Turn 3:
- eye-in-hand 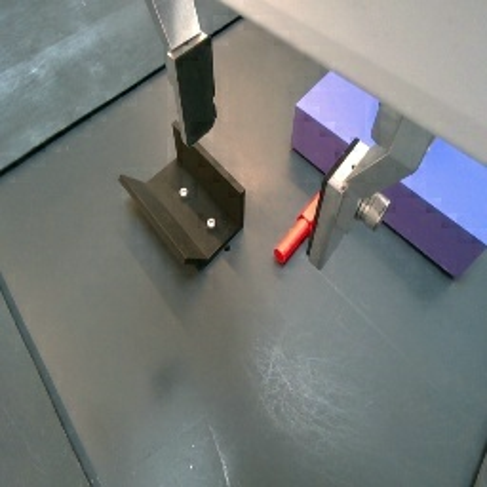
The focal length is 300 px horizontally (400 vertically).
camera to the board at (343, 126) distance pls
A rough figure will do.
349 mm.
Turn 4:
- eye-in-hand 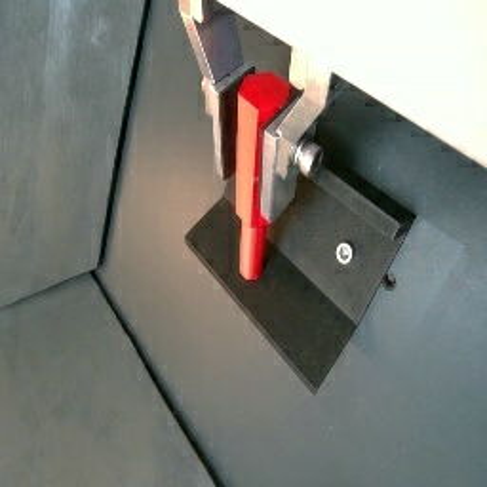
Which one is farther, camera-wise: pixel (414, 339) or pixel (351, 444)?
Pixel (351, 444).
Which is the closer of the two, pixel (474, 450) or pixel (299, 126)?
Pixel (299, 126).
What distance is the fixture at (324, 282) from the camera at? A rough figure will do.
189 mm.
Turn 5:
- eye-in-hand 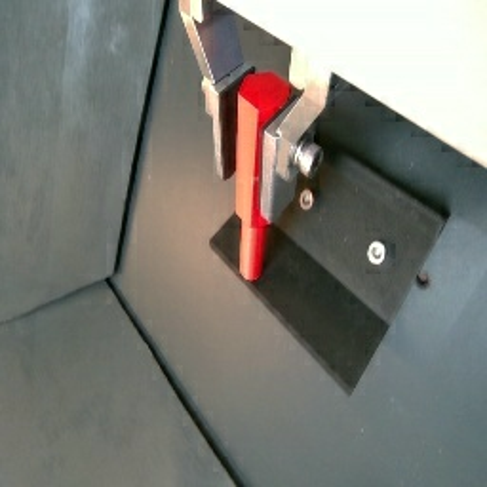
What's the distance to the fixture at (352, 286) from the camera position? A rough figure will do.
188 mm.
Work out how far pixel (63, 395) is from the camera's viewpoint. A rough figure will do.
327 mm.
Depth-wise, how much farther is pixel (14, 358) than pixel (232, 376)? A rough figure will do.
90 mm.
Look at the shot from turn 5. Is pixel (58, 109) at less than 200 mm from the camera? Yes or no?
No.
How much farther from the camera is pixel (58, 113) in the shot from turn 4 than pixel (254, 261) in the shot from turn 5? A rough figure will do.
113 mm.
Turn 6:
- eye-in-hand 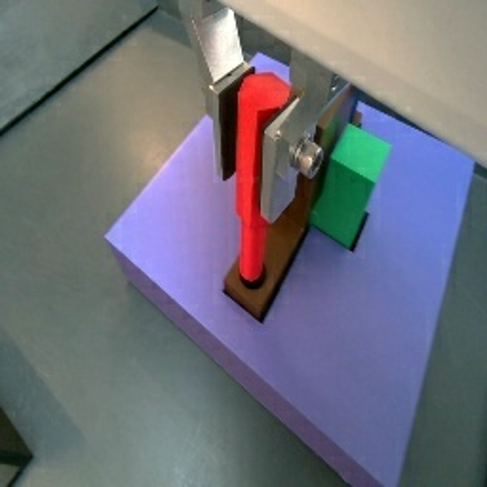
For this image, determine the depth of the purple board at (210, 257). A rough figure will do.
223 mm.
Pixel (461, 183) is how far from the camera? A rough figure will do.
251 mm.
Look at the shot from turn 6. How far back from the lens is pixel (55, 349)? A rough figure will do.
250 mm.
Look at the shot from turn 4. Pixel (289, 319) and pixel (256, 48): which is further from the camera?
Pixel (256, 48).
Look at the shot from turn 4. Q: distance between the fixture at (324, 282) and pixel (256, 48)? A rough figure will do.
133 mm.
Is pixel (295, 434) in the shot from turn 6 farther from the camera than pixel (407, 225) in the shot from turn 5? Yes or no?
Yes.
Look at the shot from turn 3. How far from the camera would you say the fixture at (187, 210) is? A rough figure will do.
355 mm.
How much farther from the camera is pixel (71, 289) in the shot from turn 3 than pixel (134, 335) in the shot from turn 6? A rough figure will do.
63 mm.
